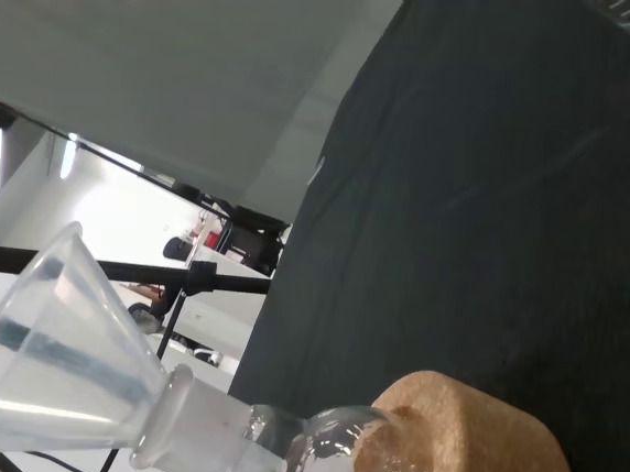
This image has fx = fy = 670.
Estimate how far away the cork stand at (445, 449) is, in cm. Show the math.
True size ~ 4.9 cm
Edges: (354, 449), (561, 449)
Size in pixels = 561 - 354 = 207 px
Depth = focal length * true size / size in pixels = 670 * 4.9 / 207 = 15.9 cm
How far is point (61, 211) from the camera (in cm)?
519.5
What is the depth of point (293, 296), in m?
0.580
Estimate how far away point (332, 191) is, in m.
0.643
